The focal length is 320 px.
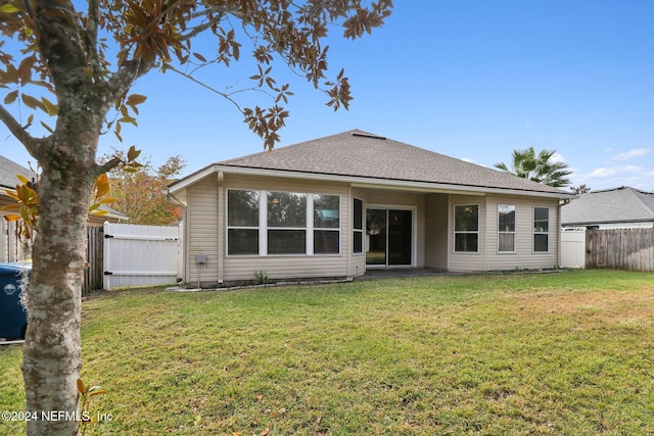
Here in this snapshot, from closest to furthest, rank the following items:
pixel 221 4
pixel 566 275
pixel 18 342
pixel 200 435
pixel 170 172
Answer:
pixel 221 4 → pixel 200 435 → pixel 18 342 → pixel 566 275 → pixel 170 172

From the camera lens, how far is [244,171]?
7961 millimetres

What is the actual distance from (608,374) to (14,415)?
5.66 m

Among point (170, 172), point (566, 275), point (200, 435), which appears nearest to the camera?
point (200, 435)

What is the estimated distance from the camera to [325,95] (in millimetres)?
2432

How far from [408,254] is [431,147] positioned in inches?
228

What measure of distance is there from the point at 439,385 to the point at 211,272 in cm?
662

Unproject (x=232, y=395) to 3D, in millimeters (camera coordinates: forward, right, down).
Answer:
(2955, -884, 1663)

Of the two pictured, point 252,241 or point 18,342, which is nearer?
point 18,342

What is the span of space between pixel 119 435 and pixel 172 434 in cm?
40

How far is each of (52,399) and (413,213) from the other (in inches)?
474

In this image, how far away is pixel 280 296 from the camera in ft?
22.2

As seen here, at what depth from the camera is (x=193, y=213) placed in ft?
26.7

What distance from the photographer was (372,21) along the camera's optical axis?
85.6 inches

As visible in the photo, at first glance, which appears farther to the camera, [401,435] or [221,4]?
[401,435]

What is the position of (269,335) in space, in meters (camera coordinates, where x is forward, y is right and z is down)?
(4.37, -0.80, 1.63)

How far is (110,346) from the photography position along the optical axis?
4.04 metres

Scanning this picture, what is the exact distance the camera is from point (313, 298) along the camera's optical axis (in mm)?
6566

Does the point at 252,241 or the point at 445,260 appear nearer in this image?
the point at 252,241

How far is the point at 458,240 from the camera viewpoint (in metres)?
11.4

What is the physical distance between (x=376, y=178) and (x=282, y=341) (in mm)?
6171

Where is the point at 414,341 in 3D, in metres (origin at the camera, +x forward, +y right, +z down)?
(4.15, 1.15, 1.63)

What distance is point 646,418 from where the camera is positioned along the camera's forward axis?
2674 millimetres
